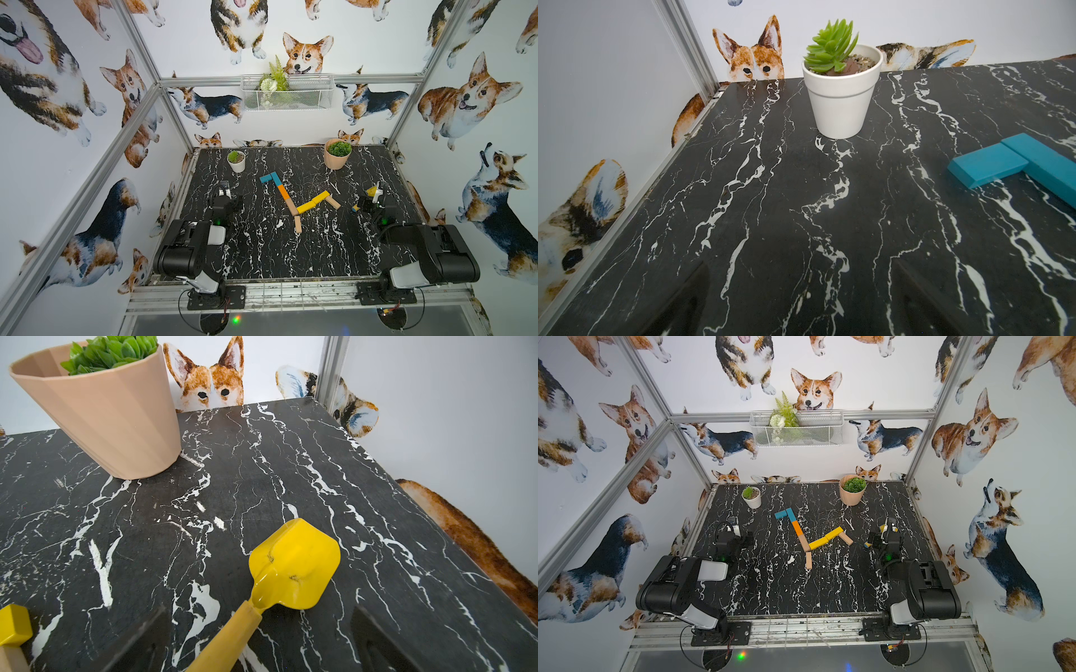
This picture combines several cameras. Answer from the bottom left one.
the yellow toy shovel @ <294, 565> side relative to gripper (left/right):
Right
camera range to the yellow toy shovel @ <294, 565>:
6.0 inches
